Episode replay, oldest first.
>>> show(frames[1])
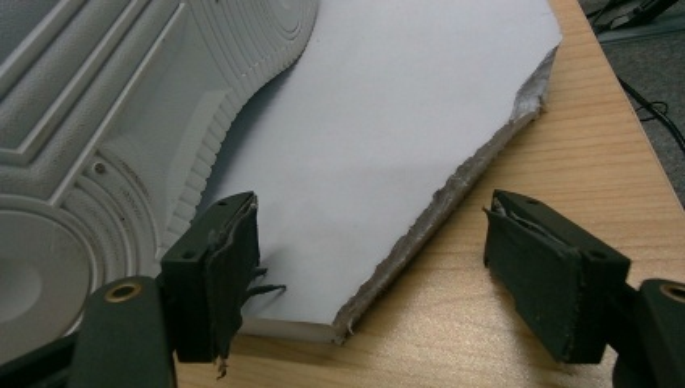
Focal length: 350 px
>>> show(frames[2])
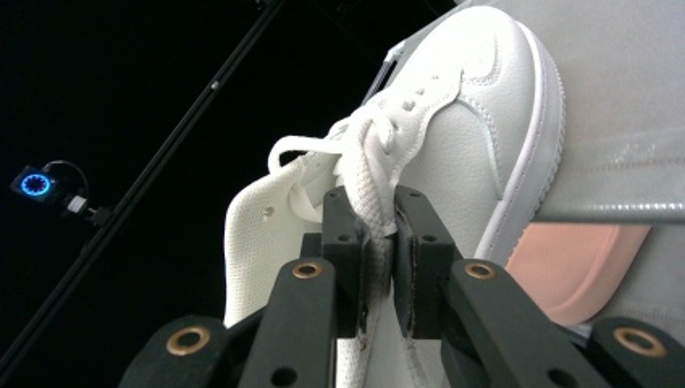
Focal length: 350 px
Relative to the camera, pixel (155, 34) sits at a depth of 1055 mm.
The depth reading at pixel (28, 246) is 904 mm.
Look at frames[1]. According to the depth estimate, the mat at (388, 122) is 133 mm from the camera.
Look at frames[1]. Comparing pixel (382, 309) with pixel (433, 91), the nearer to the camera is pixel (382, 309).
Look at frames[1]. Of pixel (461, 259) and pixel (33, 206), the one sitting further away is pixel (461, 259).
